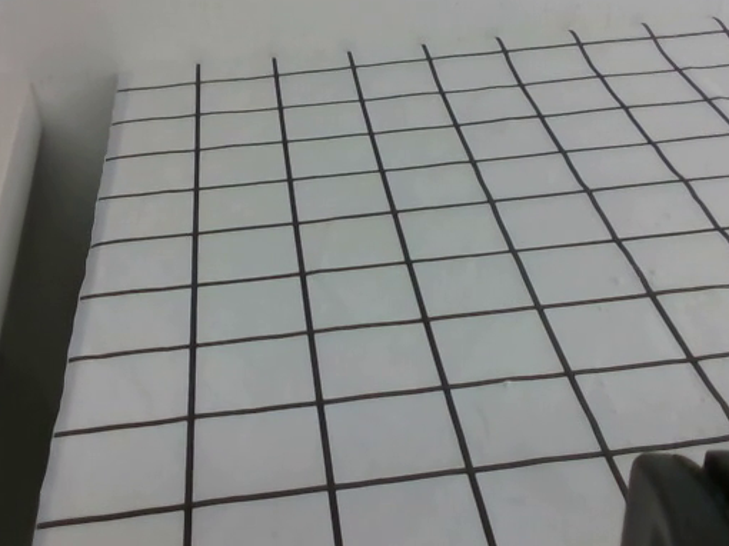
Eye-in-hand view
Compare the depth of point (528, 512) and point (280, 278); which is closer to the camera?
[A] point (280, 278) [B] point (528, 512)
B

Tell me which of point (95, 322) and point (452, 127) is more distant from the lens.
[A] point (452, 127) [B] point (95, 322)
A

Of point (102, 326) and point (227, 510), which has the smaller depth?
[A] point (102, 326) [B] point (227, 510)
B

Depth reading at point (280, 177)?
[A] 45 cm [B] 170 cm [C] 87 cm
A

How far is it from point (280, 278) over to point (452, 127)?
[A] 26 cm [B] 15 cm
B

